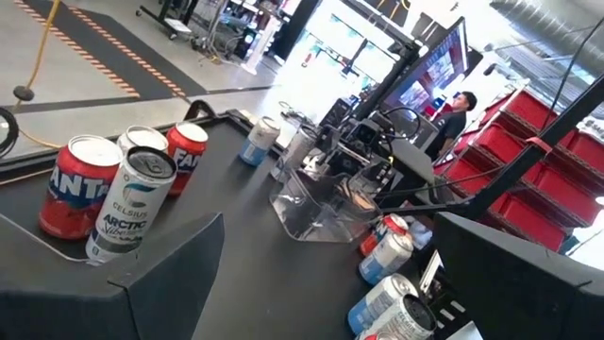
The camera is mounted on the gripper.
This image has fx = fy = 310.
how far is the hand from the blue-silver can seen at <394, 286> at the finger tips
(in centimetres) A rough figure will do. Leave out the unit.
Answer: 45
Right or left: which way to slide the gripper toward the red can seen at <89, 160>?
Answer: left
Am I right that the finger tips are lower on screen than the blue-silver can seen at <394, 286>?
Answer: no
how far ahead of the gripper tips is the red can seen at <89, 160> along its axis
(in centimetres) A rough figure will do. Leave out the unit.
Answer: 22
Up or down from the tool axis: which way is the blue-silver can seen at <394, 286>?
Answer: down
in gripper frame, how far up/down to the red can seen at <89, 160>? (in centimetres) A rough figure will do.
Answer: down: 5
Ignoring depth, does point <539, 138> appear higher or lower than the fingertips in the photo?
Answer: higher
